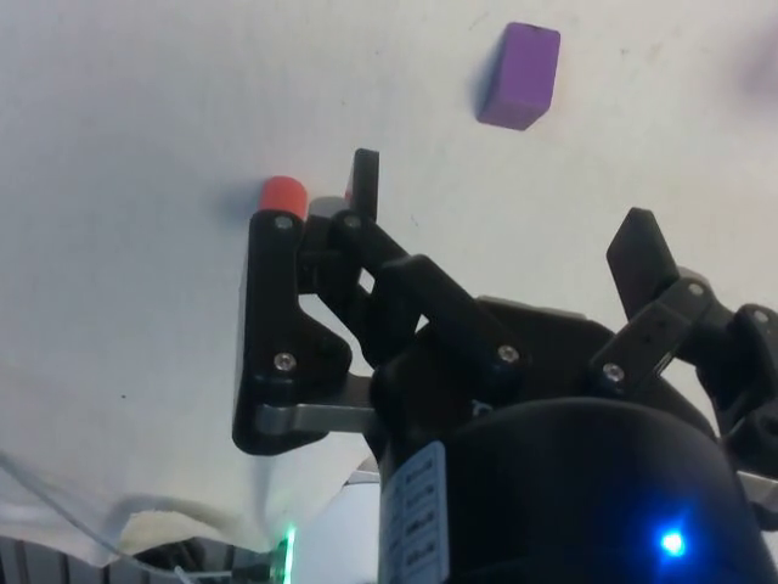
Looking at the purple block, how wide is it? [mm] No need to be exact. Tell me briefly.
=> Roughly 32 mm.
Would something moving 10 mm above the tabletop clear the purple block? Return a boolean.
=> False
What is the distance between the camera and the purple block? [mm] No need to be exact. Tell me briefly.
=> Roughly 387 mm from the viewpoint.
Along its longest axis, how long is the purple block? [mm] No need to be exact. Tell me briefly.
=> Around 54 mm long.
